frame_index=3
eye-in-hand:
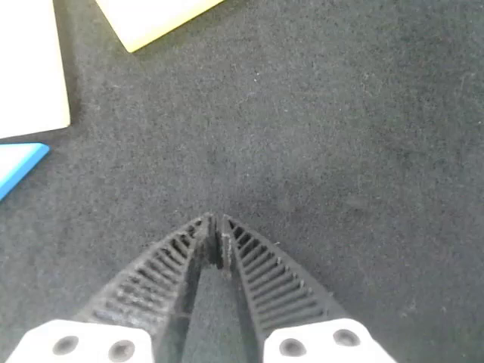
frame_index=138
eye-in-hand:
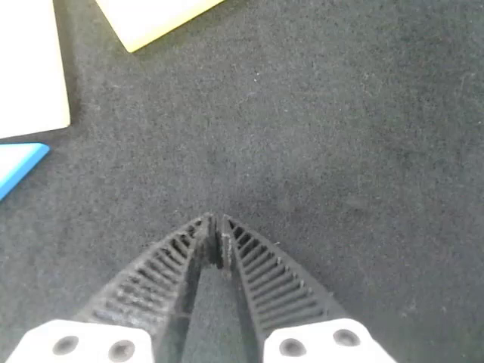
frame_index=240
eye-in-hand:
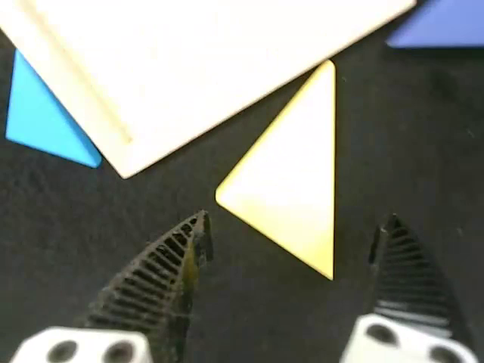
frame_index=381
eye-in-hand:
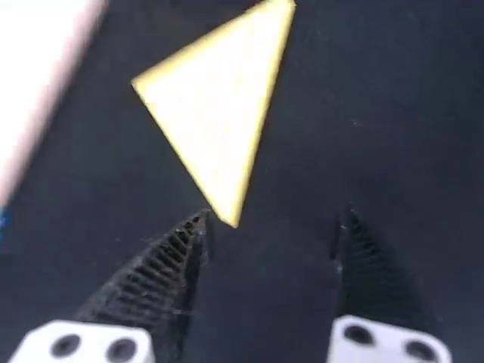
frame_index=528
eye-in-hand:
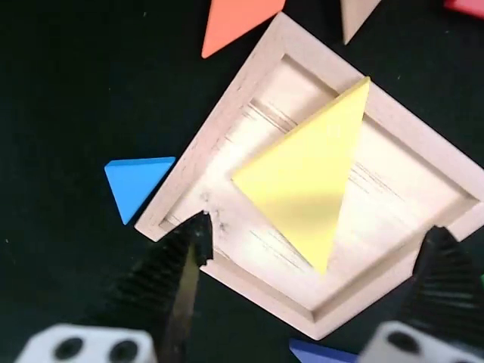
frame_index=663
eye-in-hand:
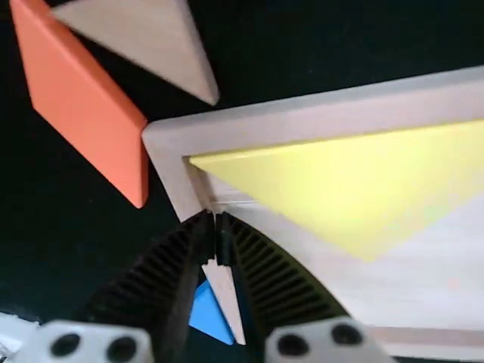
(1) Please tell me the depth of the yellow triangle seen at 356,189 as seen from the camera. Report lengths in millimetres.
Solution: Approximately 114 mm
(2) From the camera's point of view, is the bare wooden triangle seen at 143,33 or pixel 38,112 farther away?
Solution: Pixel 38,112
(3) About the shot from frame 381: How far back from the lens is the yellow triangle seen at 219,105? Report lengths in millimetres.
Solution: Approximately 152 mm
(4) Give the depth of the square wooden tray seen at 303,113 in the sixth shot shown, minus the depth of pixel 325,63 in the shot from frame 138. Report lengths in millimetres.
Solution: -44 mm
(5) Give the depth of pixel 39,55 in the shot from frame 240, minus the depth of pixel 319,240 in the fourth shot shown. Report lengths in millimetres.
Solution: -62 mm
